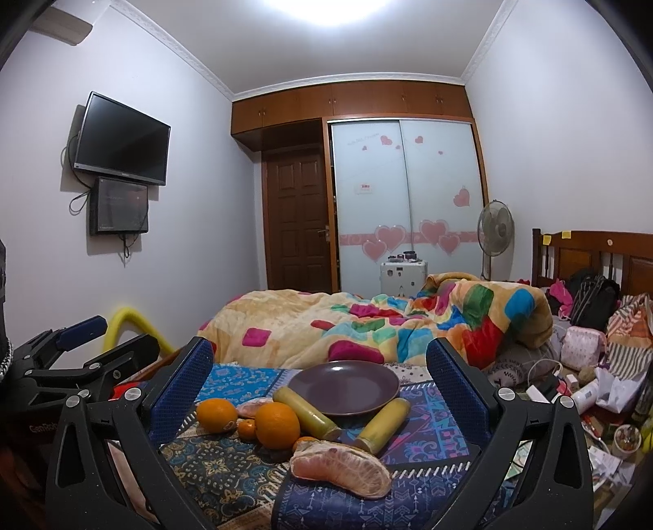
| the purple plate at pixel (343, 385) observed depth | 17.0 inches |
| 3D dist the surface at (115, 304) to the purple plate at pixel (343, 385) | 51.3 inches |
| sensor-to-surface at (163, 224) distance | 58.1 inches |
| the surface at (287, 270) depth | 120.2 inches |
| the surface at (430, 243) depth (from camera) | 83.8 inches |
